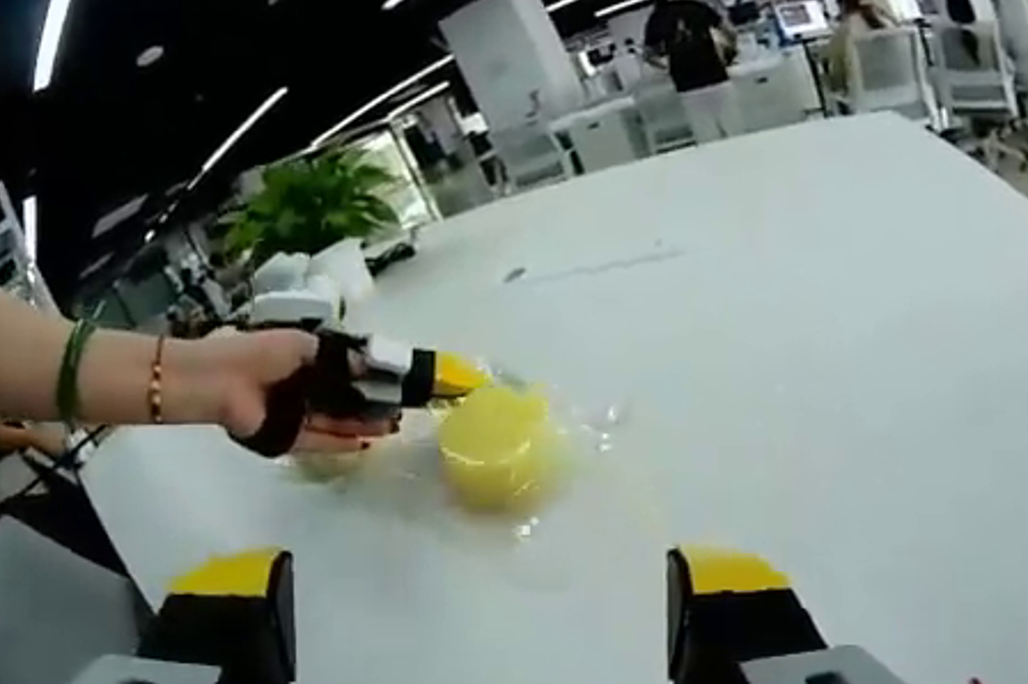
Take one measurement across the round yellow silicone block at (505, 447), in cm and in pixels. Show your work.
Actual size: about 7.9 cm
Opposite edges: (439, 447), (561, 447)
Apparent size = 561 - 439 = 122 px
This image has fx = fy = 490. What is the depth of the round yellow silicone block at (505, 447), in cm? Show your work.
Distance = focal length * actual size / apparent size = 490 * 7.9 / 122 = 31.7 cm
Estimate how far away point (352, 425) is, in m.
0.331
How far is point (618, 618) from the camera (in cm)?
19.3
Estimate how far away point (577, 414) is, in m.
0.346
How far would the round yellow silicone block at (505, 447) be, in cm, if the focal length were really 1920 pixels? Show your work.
Distance = focal length * actual size / apparent size = 1920 * 7.9 / 122 = 124.3 cm
